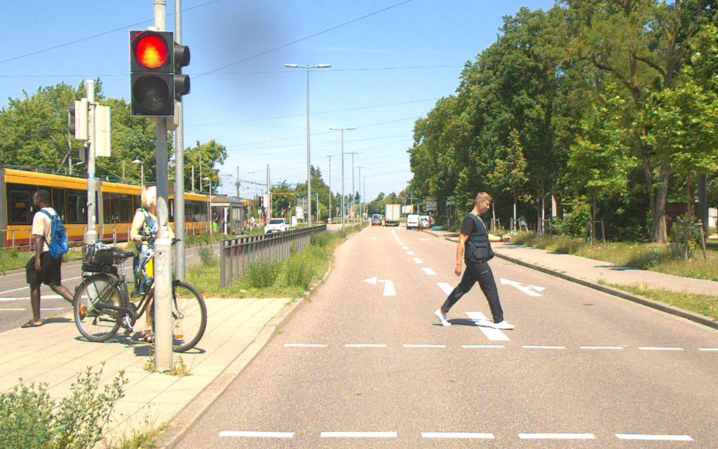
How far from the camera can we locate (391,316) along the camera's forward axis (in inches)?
497

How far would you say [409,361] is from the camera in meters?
8.68

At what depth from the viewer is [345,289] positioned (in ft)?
57.4

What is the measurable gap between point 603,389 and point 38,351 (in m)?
5.78

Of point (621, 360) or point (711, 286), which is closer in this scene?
point (621, 360)

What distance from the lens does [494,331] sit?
35.9 ft

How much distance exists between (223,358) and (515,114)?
5263 centimetres

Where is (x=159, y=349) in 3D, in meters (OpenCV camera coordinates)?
(-1.85, 1.10, 7.80)

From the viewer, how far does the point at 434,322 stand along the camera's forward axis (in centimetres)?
1187

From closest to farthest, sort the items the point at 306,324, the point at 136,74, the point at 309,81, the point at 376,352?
the point at 136,74
the point at 376,352
the point at 306,324
the point at 309,81

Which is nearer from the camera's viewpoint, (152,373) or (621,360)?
(152,373)

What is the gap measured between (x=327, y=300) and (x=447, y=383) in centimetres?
778

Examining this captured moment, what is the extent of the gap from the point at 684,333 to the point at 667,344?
1.01m

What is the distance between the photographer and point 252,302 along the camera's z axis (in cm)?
1376

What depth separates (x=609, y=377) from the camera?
792cm

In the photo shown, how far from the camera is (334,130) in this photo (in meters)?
71.1

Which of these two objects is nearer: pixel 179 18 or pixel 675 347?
pixel 675 347

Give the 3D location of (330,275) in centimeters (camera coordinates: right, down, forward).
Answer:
(-72, 123, 2104)

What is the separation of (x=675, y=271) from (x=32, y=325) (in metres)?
15.1

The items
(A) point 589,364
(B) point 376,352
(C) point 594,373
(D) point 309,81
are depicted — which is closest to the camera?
(C) point 594,373

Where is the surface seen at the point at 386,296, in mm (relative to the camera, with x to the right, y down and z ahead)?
(523, 1307, 15767)

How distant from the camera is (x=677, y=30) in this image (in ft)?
113

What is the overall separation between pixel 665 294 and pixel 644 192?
2973 cm
